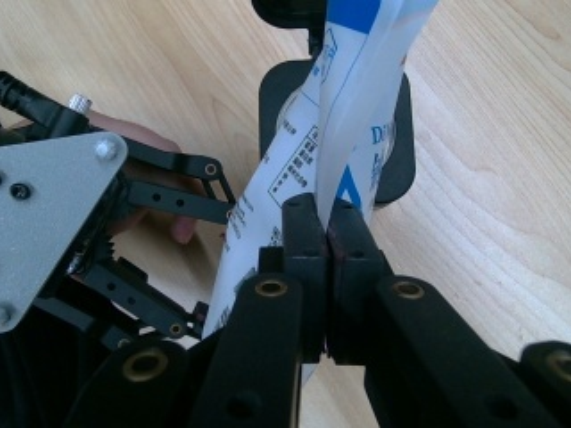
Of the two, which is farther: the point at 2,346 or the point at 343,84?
the point at 2,346

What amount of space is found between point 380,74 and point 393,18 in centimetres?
1.1

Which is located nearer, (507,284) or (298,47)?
(507,284)

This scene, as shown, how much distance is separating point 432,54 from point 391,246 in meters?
0.139

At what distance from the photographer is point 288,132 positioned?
12.5 centimetres

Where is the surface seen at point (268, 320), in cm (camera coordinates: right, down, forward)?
(-0.3, 1.7, 6.4)

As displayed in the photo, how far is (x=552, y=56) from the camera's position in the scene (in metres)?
0.267

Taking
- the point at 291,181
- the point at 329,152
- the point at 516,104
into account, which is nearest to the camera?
the point at 329,152

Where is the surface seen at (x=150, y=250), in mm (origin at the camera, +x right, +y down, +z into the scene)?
(-92, 25, 266)

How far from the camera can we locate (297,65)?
0.189 meters

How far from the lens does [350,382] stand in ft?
0.814

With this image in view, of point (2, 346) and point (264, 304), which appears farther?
point (2, 346)

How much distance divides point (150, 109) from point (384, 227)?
18.4 centimetres

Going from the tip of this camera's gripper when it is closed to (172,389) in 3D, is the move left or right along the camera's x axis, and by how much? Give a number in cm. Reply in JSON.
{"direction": "left", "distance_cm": 2.4}

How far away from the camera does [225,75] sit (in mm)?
278

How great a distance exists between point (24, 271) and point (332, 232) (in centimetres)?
8.5

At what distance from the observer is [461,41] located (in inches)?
10.68

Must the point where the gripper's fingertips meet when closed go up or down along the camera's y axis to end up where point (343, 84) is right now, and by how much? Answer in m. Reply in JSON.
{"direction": "up", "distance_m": 0.035}

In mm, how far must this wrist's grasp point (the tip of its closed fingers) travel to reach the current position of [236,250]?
39

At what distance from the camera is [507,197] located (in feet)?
0.843

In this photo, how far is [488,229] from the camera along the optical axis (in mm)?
255

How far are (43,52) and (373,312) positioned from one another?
32.3 centimetres

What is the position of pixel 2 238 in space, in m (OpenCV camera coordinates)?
(-0.076, 0.006, 0.103)

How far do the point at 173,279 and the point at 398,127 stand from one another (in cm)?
17.3

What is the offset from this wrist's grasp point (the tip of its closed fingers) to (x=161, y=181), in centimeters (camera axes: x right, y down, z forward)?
(-6.3, -2.1, 5.9)

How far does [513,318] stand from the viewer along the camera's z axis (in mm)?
248

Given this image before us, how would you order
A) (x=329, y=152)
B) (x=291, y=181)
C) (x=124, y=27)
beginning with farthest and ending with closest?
(x=124, y=27), (x=291, y=181), (x=329, y=152)
